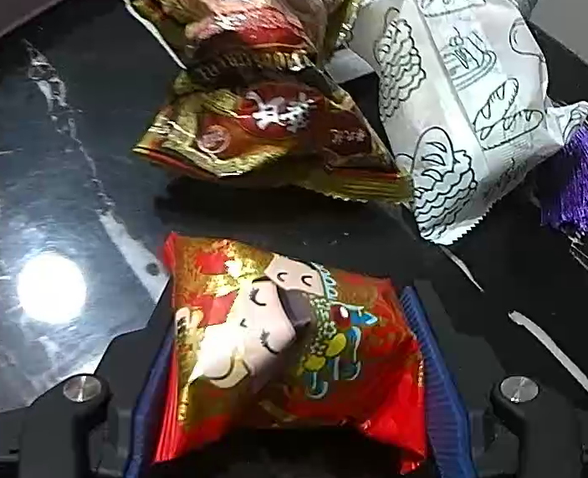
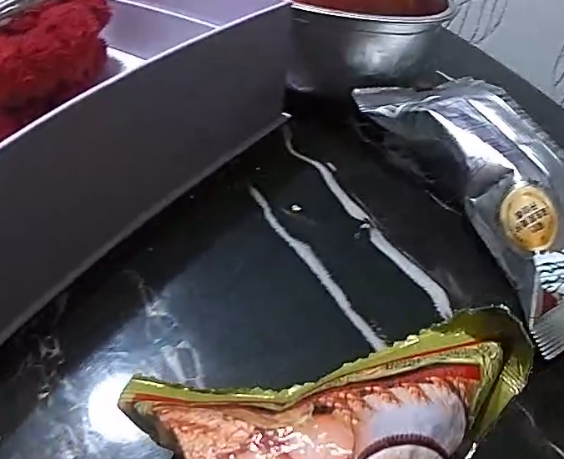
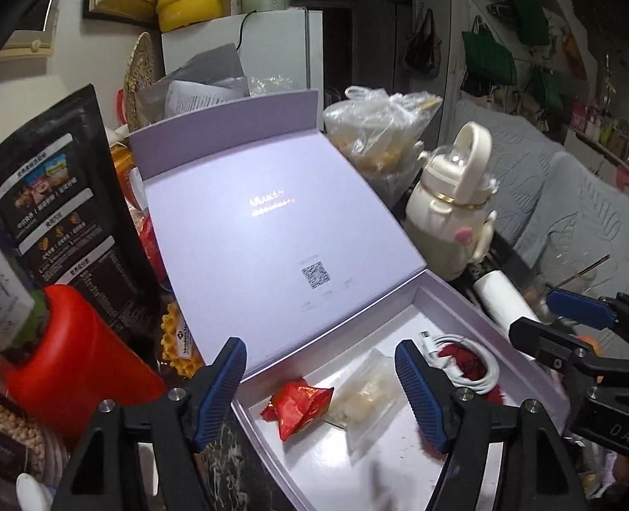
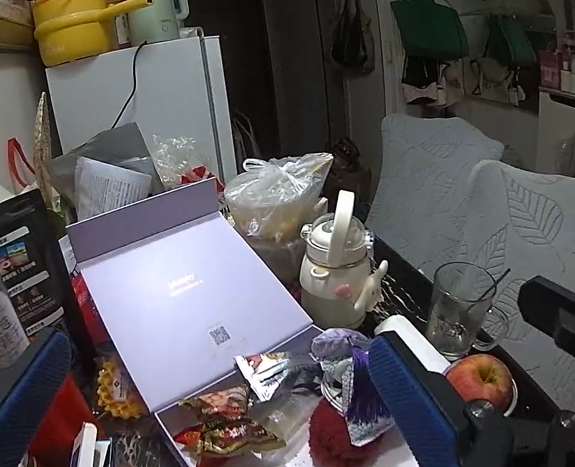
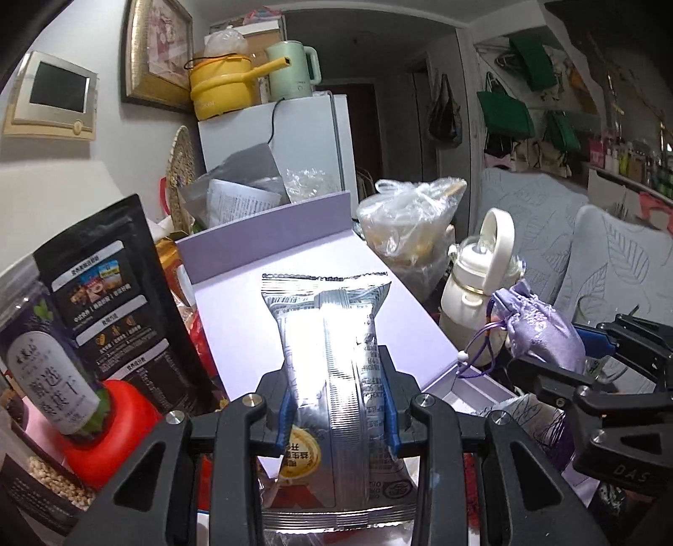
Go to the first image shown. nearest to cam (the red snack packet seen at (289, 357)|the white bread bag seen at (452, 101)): The red snack packet
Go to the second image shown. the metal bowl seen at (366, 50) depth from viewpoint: 20.4 cm
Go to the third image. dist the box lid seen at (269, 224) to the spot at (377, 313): 12.9 cm
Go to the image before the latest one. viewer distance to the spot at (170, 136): 99.5 cm
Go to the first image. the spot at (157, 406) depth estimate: 8.3 cm
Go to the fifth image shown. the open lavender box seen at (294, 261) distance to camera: 30.5 cm
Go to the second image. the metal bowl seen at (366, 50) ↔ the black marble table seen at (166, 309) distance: 13.2 cm
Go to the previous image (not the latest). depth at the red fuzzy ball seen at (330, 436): 31.5 cm
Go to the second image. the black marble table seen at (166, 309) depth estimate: 15.5 cm
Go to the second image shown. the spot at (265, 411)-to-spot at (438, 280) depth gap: 8.8 cm
